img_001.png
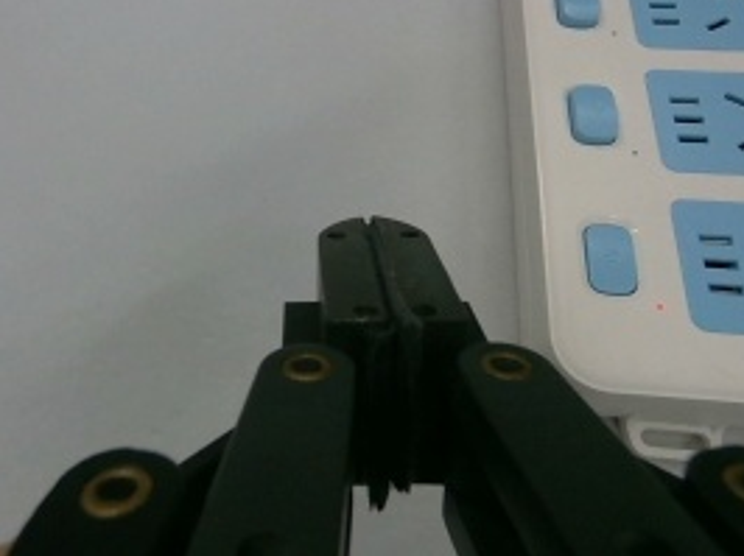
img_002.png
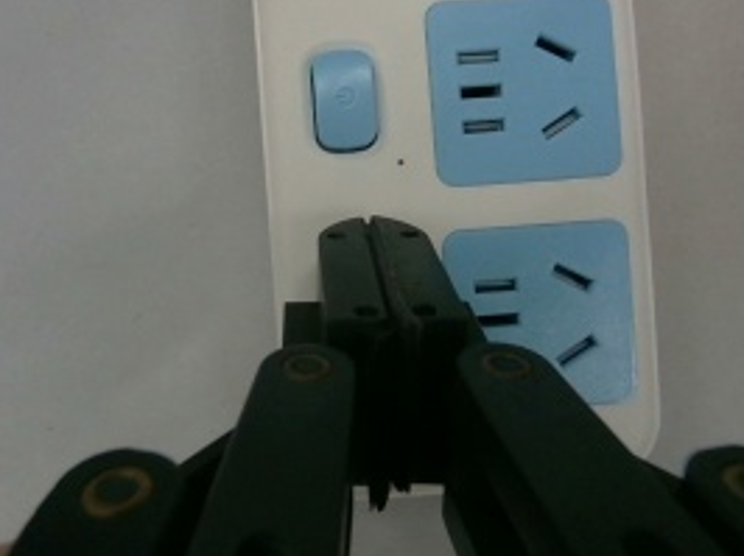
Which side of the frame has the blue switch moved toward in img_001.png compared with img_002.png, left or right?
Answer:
Right.
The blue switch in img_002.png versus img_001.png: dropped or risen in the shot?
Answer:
Risen.
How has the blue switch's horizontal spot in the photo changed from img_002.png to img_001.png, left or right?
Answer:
Right.
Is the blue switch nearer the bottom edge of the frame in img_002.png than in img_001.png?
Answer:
No.
